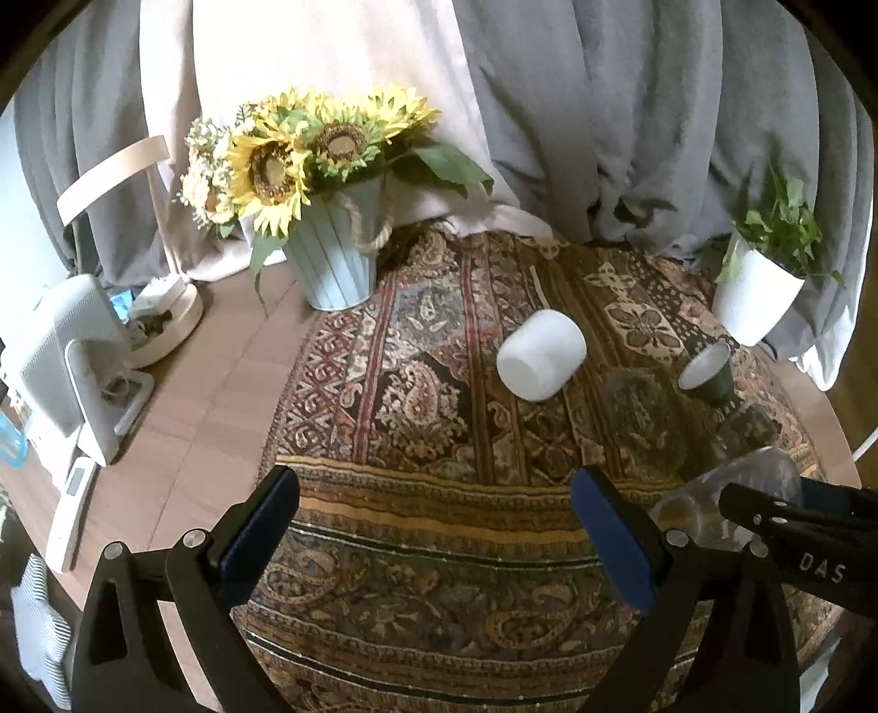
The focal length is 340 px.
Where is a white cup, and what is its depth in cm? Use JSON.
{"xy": [541, 362], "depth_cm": 27.4}
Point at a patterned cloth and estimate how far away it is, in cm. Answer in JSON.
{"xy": [439, 439], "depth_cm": 28.0}
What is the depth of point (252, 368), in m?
0.344
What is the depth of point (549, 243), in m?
0.465
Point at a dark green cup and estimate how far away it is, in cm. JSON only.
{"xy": [708, 371], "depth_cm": 26.9}
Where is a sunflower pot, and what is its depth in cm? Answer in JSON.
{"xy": [335, 258], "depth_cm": 34.8}
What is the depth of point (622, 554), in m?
0.069
